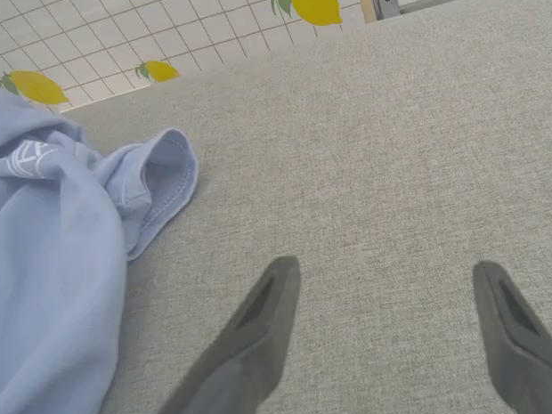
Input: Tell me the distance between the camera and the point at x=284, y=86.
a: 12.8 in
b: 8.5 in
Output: a
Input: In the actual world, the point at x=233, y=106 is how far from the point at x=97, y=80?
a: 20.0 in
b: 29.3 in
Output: b
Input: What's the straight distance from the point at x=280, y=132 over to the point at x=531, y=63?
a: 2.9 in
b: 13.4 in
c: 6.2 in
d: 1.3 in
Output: c
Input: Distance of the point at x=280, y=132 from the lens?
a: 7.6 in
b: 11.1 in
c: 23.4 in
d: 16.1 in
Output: b
